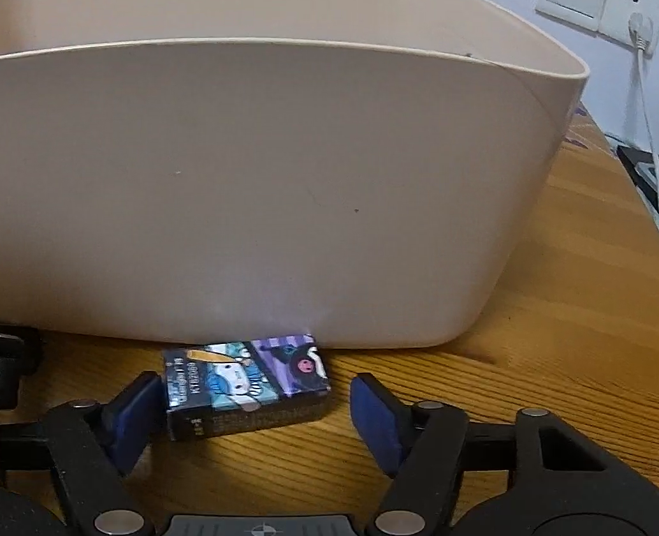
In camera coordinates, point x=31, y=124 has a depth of ninety-six millimetres.
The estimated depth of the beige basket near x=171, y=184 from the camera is one hundred thirteen millimetres.
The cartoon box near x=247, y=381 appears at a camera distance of one hundred twenty-eight millimetres.
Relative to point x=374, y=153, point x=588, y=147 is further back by two hundred seventy-four millimetres.
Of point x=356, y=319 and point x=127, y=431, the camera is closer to point x=127, y=431.
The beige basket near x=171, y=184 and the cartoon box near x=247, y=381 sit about fifty-seven millimetres from each other.
